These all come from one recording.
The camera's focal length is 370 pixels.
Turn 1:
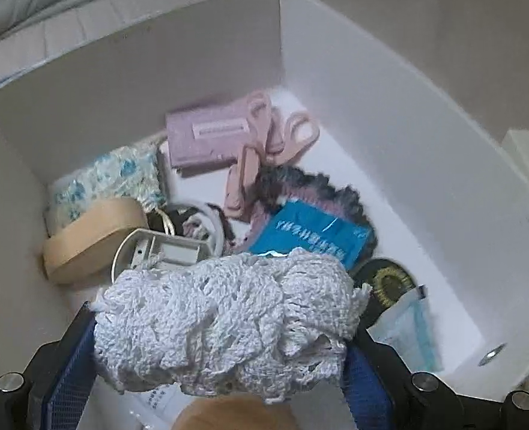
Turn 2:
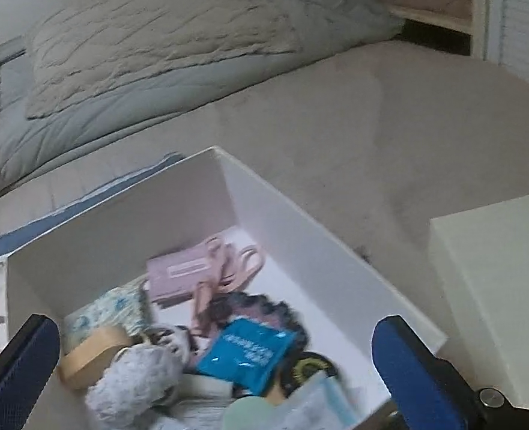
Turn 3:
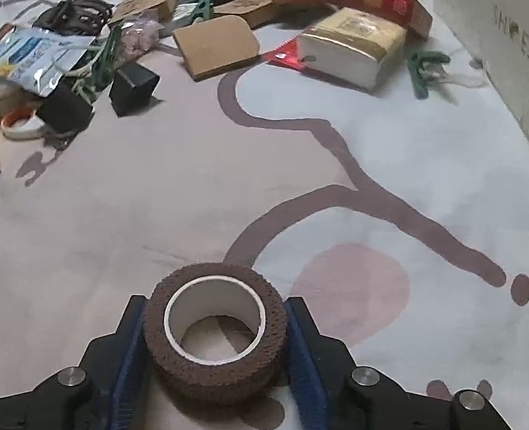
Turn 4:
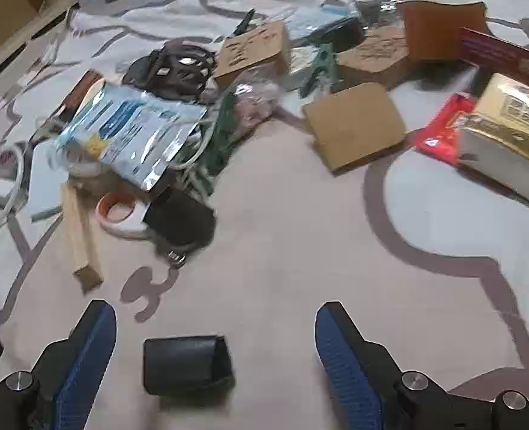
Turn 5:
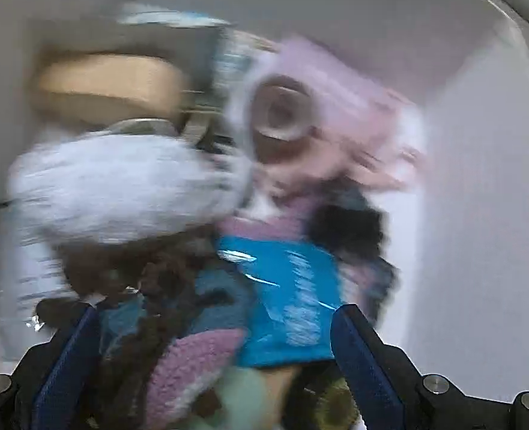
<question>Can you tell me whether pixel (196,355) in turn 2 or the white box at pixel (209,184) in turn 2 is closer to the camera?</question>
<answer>pixel (196,355) in turn 2</answer>
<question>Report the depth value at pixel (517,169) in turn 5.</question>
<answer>16.6 cm</answer>
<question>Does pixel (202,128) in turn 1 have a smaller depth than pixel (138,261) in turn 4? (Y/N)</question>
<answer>N</answer>
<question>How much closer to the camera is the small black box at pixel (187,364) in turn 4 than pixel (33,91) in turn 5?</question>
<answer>3.4 cm</answer>
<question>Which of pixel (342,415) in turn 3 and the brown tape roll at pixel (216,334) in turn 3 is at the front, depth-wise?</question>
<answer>pixel (342,415) in turn 3</answer>
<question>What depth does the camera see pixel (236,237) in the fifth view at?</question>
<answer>18.5 cm</answer>
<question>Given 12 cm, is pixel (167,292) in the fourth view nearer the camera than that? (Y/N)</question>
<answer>N</answer>
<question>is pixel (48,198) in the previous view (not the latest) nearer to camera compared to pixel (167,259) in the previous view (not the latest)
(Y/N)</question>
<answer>N</answer>
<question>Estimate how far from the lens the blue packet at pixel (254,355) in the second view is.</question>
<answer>29.5 cm</answer>
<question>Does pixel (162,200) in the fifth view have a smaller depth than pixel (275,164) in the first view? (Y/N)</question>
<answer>Y</answer>
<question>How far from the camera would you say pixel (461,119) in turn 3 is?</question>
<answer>19.5 cm</answer>
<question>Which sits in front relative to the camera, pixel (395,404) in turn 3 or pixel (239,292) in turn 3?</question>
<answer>pixel (395,404) in turn 3</answer>
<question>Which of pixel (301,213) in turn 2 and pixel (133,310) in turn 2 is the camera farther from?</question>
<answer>pixel (133,310) in turn 2</answer>
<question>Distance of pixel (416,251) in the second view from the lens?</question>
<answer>41.7 cm</answer>
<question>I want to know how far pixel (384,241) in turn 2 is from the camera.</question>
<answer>43.3 cm</answer>
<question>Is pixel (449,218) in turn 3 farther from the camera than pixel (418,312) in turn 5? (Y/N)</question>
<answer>N</answer>
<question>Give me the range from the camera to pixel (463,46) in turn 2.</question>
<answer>83.2 cm</answer>
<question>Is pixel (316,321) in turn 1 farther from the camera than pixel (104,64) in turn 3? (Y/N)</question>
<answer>N</answer>
